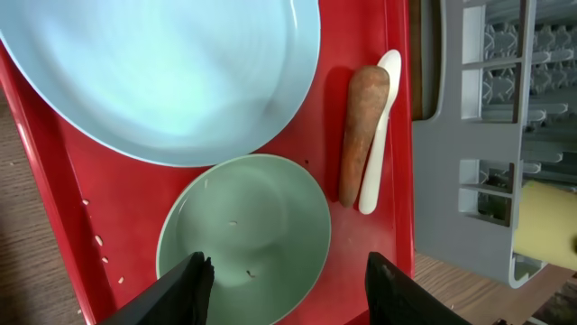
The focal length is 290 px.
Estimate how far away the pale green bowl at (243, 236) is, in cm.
20.9
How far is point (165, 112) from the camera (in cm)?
19.0
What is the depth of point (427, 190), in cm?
32.5
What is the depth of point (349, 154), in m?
0.257
